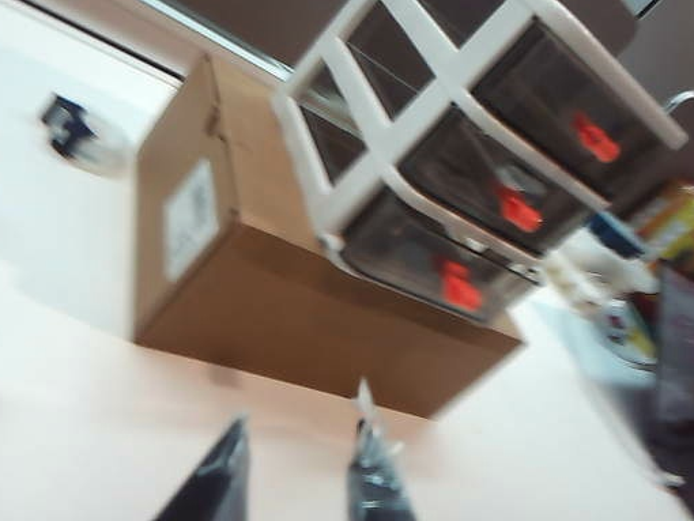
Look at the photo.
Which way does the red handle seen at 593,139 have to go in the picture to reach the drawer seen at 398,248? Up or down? Down.
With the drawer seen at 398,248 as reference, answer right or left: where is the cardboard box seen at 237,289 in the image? Left.
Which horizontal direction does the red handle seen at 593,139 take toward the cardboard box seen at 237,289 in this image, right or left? Left.
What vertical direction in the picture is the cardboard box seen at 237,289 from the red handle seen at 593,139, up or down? Down.
